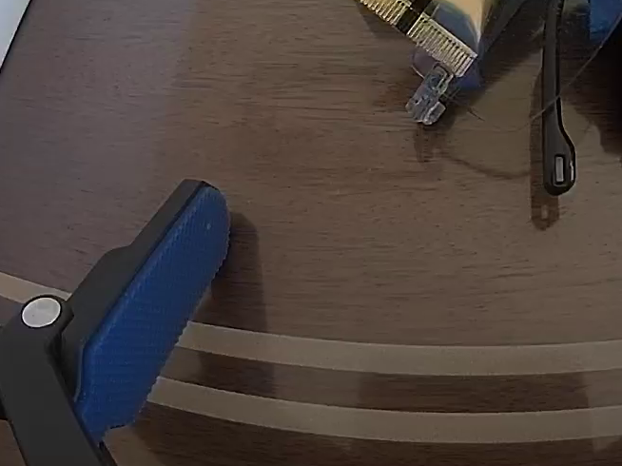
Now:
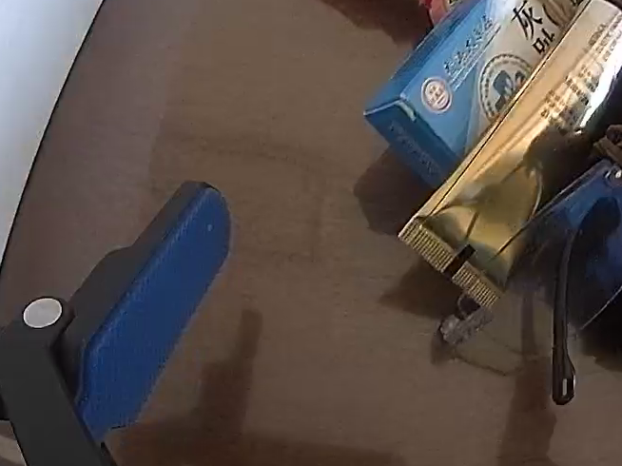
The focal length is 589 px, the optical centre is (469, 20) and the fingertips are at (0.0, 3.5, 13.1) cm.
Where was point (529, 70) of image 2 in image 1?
out of view
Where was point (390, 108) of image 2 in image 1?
out of view
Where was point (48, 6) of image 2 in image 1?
out of view
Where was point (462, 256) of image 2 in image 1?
[417, 6]
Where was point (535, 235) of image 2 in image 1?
out of view
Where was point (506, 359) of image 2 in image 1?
[512, 162]
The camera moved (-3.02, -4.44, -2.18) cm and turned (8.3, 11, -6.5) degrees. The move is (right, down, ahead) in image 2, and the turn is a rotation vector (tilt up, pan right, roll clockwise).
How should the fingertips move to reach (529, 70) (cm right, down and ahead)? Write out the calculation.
Same point in image 1: out of view, so can't triangulate
Depth ≈ 17.1 cm
Right of the camera = (x - centre x) * depth / focal length = (529 - 469) * 17.1 / 589 = 1.7 cm
Down from the camera = (y - centre y) * depth / focal length = (70 - 20) * 17.1 / 589 = 1.5 cm
From the fingertips = (right, down, depth) - fingertips = (1.7, 1.5, 17.1) - (0.0, 3.5, 13.1) = (1.7, -2.0, 4.0) cm
Between the fingers? no
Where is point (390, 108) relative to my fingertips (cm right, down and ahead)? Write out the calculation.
Same point in image 1: out of view, so can't triangulate
Depth ≈ 14.7 cm
Right of the camera = (x - centre x) * depth / focal length = (390 - 469) * 14.7 / 589 = -2.0 cm
Down from the camera = (y - centre y) * depth / focal length = (108 - 20) * 14.7 / 589 = 2.2 cm
From the fingertips = (right, down, depth) - fingertips = (-2.0, 2.2, 14.7) - (0.0, 3.5, 13.1) = (-2.0, -1.3, 1.6) cm
Between the fingers? no
